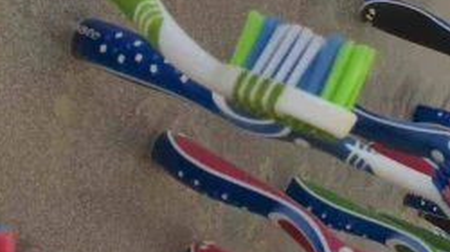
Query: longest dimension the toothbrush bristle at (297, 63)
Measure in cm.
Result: About 3.1 cm.
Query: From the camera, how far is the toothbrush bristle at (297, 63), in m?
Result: About 0.481 m.
